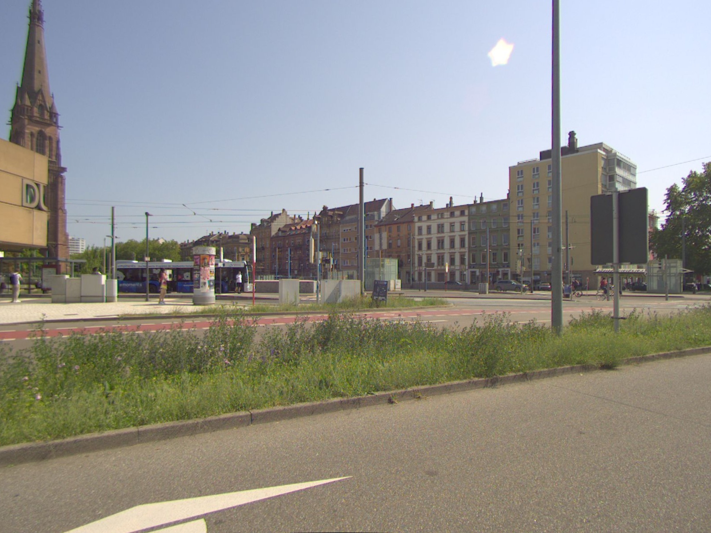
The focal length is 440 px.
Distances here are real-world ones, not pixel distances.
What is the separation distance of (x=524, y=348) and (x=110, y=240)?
3705cm

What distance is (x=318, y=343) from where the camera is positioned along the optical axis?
22.2 ft

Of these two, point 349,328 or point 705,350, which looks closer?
point 349,328

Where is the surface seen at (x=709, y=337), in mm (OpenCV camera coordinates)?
(7458, 1449, 9459)

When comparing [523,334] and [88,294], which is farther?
[88,294]

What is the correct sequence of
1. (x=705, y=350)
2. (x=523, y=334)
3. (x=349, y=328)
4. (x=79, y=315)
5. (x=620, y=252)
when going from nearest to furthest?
(x=349, y=328), (x=523, y=334), (x=705, y=350), (x=620, y=252), (x=79, y=315)

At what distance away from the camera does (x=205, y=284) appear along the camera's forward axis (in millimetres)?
21615

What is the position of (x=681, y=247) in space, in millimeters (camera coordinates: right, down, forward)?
(50454, -2832, 69409)

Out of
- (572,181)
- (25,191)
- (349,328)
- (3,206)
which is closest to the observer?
(349,328)

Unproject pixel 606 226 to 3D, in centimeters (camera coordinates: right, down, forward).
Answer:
(577, -88, 1028)

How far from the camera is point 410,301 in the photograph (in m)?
20.8

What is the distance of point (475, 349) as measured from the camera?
6235mm

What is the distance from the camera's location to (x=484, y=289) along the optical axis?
49.7 m

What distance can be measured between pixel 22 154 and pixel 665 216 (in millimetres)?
85298

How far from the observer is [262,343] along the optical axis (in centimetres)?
711

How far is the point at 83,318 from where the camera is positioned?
1469 centimetres

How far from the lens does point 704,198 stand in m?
71.7

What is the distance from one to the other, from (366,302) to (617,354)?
13279 millimetres

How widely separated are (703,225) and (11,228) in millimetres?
86227

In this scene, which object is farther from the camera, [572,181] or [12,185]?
[572,181]

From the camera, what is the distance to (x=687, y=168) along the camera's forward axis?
73.4 metres

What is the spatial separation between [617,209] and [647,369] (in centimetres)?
428

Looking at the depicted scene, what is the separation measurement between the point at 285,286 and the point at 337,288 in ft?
8.46
